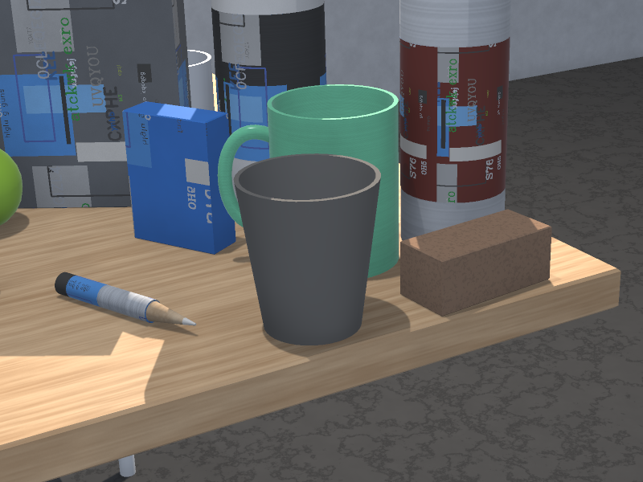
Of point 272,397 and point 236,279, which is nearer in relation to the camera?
point 272,397

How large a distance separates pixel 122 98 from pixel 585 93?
3.69 meters

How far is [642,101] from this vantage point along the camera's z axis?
4272mm

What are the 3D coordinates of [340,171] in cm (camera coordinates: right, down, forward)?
(1.2, -4.4, 74.1)

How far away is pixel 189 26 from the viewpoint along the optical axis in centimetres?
387.8

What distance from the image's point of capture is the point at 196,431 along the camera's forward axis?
2.217 ft

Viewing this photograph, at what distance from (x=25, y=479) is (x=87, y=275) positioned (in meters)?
0.22

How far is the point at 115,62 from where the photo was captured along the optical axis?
904mm

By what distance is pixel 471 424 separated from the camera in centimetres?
223.6

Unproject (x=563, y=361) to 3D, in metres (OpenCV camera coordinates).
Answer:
(0.505, 0.251, 2.460)

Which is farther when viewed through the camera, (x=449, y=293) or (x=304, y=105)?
(x=304, y=105)

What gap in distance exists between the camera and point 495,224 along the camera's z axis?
785 mm

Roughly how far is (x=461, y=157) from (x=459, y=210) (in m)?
0.04

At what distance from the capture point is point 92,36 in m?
0.90

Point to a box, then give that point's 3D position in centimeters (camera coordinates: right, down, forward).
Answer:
(474, 261), at (9.7, 1.3, 74.7)

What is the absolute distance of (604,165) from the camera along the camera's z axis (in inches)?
142.71

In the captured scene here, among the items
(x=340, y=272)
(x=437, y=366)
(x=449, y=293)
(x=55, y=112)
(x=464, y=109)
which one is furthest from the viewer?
(x=437, y=366)

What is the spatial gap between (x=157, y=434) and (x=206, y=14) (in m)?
3.36
